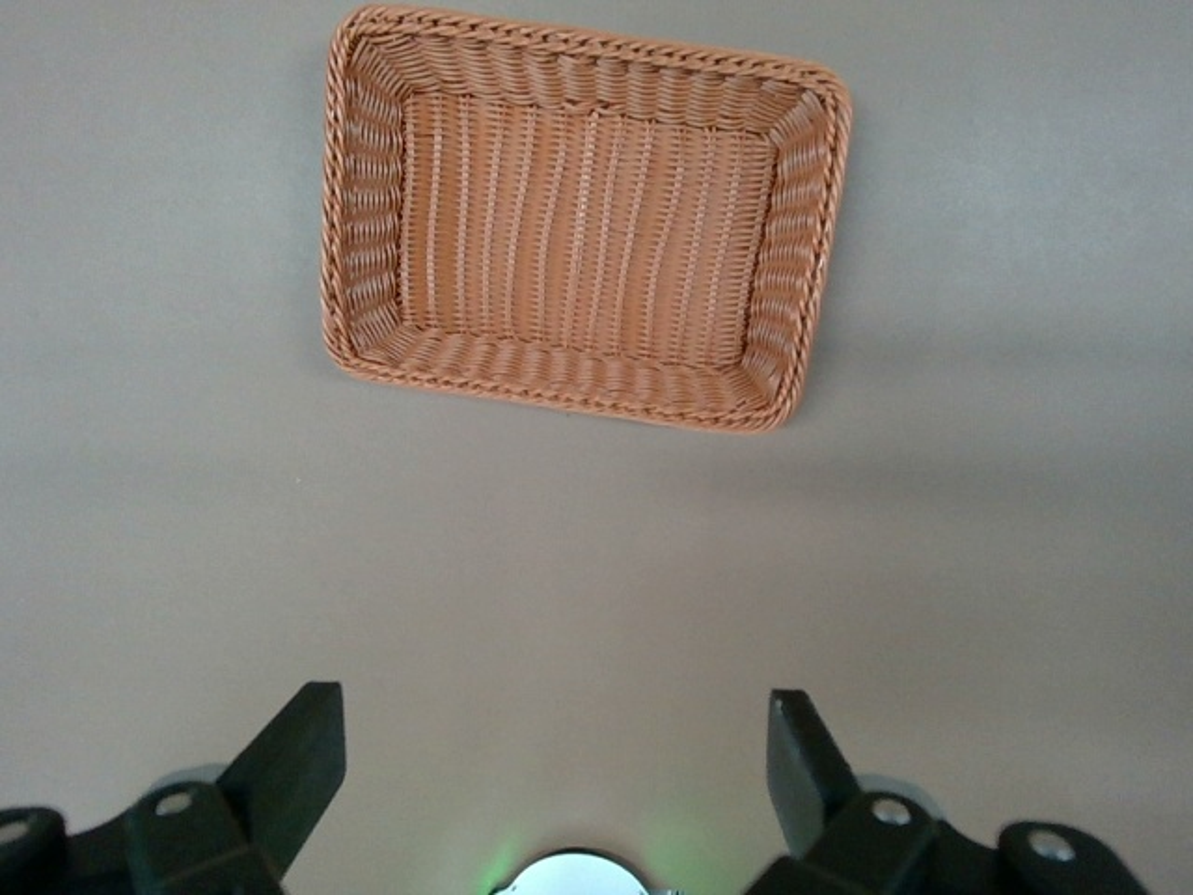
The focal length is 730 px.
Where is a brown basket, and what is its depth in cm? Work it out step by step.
Pixel: (578, 219)
Opposite edges: (325, 185), (827, 255)
Apparent size = √((827 - 325)² + (255 - 185)²) = 507 px
Physical size ≈ 34.3 cm
Depth = focal length × physical size / apparent size = 730 × 34.3 / 507 = 49.4 cm
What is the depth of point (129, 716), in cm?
68.2
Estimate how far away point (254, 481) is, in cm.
61.3
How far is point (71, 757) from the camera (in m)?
0.70
